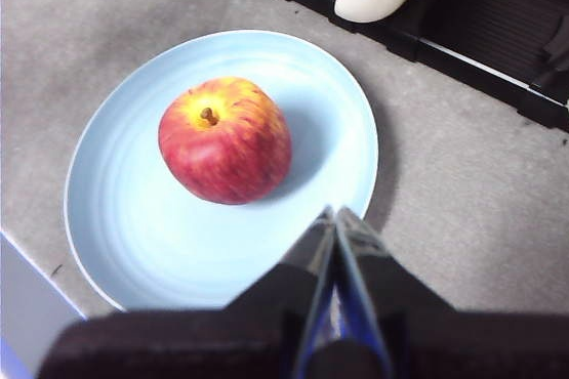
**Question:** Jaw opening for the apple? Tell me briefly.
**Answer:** Around 2.6 in across.

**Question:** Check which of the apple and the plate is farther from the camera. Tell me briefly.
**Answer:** The more distant is the plate.

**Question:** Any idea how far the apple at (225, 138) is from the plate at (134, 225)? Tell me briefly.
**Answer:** That's roughly 4.1 in.

